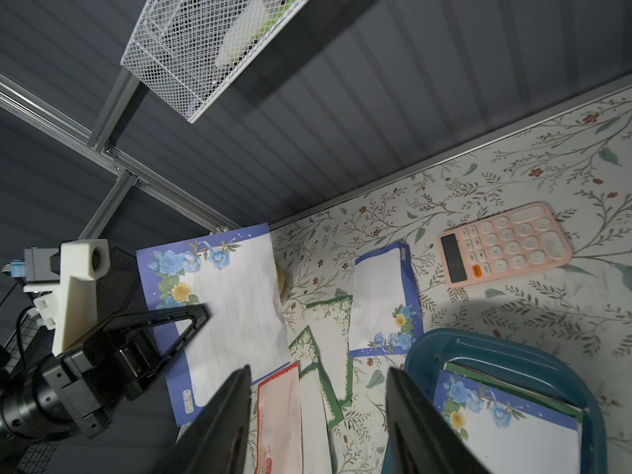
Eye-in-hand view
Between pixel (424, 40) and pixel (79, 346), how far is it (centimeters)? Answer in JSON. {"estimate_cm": 51.7}
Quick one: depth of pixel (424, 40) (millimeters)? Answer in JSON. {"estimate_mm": 387}
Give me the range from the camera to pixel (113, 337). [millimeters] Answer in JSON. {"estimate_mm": 222}
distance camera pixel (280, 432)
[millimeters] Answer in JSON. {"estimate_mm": 469}
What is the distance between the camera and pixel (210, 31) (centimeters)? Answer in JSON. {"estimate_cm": 35.1}
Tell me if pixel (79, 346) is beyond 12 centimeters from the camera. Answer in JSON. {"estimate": true}
